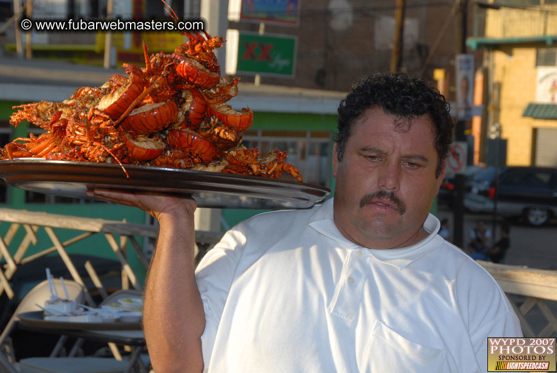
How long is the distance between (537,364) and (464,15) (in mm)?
15466

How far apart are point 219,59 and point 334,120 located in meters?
9.22

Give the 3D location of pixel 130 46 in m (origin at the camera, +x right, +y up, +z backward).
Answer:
(-4.07, 3.86, -18.86)

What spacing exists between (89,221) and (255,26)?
78.4 ft

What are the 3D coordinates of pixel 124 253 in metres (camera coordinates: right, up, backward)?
(-1.27, -0.55, -5.66)

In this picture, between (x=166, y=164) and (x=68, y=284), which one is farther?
(x=68, y=284)

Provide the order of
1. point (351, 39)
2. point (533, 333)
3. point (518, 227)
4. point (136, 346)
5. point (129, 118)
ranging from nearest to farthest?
point (129, 118) < point (533, 333) < point (136, 346) < point (518, 227) < point (351, 39)

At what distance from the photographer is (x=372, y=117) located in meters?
2.24

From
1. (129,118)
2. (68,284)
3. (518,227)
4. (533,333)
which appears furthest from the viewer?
(518,227)

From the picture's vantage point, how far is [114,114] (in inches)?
78.2

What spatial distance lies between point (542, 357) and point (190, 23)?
5.84 ft

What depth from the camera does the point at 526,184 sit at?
22.5 meters

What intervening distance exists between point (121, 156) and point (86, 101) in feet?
0.95

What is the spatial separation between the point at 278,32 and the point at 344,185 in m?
28.4

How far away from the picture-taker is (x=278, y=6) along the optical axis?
1934 cm

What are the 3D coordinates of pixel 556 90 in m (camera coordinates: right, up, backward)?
(12.62, 4.34, -31.03)

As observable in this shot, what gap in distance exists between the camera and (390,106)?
2.19m

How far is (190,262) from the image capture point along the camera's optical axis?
6.69ft

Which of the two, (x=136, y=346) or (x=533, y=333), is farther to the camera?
(x=136, y=346)

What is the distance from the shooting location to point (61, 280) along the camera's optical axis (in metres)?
4.84

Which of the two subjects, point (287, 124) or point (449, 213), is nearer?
point (287, 124)

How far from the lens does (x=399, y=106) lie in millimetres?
2191

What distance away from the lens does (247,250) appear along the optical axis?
224 cm
